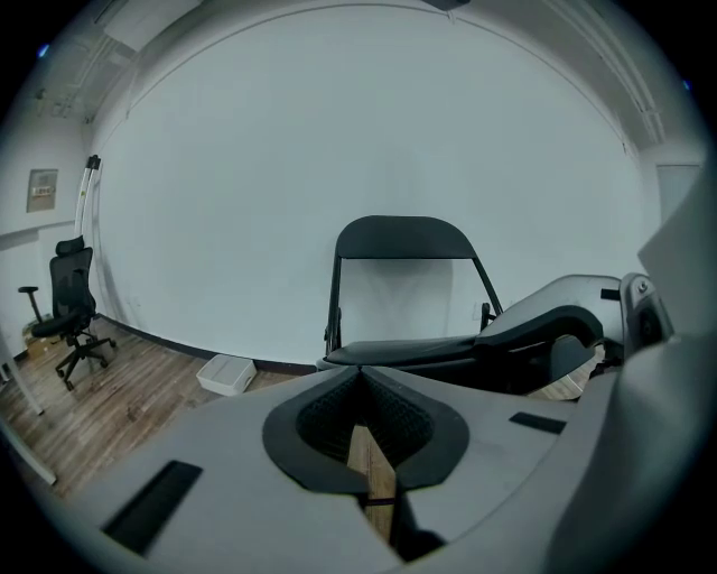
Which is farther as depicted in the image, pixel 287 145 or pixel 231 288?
pixel 231 288

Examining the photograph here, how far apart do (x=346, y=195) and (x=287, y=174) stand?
0.774 ft

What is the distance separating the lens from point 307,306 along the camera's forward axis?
0.655 meters

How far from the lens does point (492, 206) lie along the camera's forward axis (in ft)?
1.769

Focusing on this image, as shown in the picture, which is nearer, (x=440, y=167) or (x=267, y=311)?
(x=440, y=167)

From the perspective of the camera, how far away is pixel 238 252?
60.1 cm

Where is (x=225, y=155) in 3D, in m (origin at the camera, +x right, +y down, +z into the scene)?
(-0.543, -0.536, 0.483)

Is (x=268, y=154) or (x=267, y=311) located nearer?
(x=268, y=154)

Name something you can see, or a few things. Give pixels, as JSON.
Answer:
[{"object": "folding chair", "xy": [401, 241]}]

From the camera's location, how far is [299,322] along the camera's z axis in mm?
674

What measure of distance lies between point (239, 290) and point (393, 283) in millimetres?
650

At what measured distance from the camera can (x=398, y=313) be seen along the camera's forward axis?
2.143 ft

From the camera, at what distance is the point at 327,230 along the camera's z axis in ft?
1.902

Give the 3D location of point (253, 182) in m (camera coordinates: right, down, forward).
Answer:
(-0.397, -0.394, 0.525)

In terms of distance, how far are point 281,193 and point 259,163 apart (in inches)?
6.49

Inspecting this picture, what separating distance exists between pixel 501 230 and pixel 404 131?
1.785 feet

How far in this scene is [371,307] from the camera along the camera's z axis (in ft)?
2.134

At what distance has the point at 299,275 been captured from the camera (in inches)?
24.56
